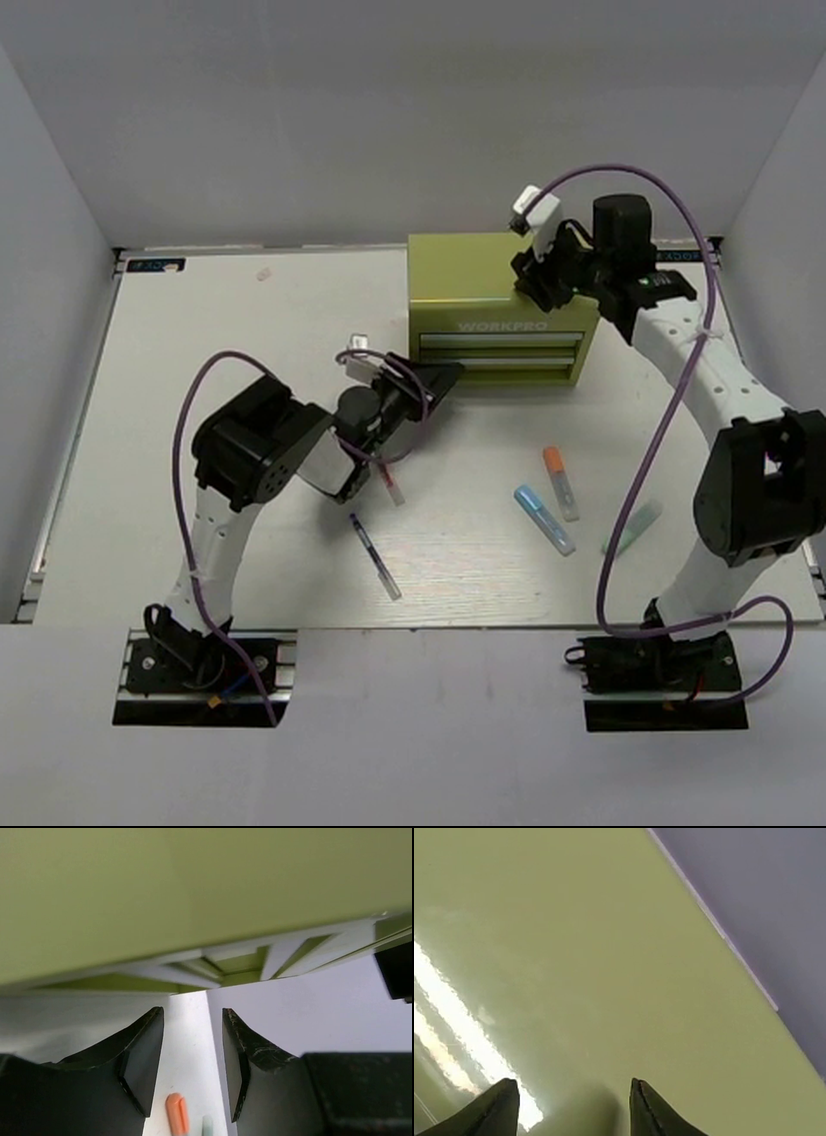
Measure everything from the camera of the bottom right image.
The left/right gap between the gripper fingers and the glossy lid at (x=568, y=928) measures 0.3 cm left.
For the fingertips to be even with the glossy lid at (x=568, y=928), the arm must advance 5.9 cm.
